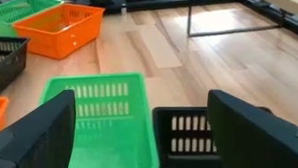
Operator check: the black basket seen at [188, 134] left or right of TCP?
Answer:
right
Along the tool's pointing axis, how far past the tip is the black basket seen at [188, 134]?
Answer:
14.7 centimetres
